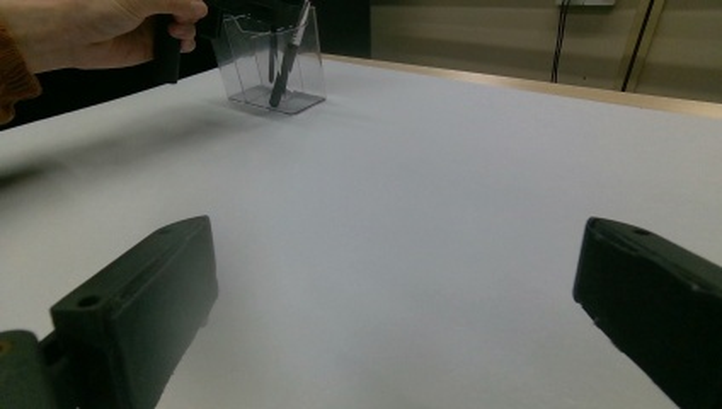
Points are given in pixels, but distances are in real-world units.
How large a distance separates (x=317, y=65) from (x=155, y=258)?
1.253 feet

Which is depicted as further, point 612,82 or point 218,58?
point 612,82

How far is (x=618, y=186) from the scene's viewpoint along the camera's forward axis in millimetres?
249

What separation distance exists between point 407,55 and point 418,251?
161.3 cm

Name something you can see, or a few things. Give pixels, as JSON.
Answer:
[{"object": "clear holder", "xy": [271, 65]}]

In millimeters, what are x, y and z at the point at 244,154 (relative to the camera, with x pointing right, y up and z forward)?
(-107, 46, 342)

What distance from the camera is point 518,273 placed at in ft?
0.64

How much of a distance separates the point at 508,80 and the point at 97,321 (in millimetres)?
538

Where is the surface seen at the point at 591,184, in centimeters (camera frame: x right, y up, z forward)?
(15.9, 1.3, 25.3)

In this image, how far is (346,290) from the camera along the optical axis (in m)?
0.20

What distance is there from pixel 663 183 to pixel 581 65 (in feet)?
4.17

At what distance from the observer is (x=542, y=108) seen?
0.37 meters

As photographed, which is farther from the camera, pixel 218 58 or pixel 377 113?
pixel 218 58

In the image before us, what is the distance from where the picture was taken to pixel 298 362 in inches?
6.49

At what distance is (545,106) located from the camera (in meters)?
0.37

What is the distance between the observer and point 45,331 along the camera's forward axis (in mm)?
191

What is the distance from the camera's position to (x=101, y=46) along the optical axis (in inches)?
12.66

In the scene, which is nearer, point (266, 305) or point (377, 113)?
point (266, 305)
